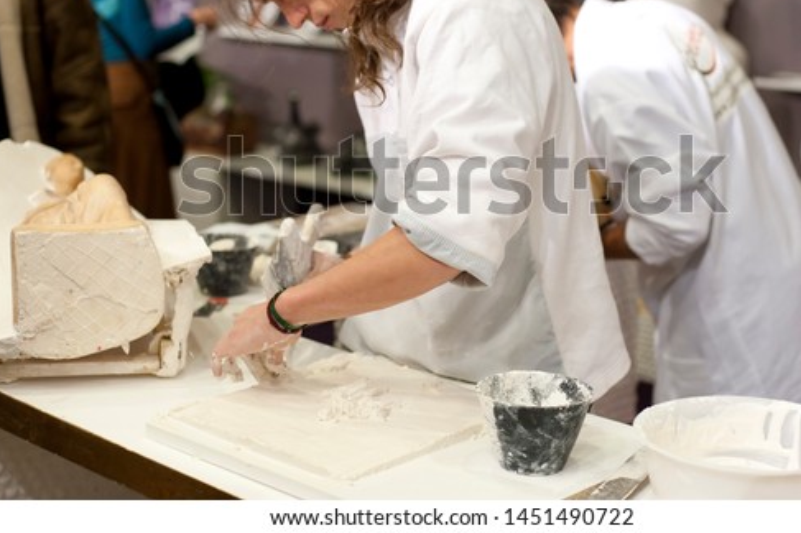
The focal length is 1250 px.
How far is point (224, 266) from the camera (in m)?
2.340
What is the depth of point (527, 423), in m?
1.521
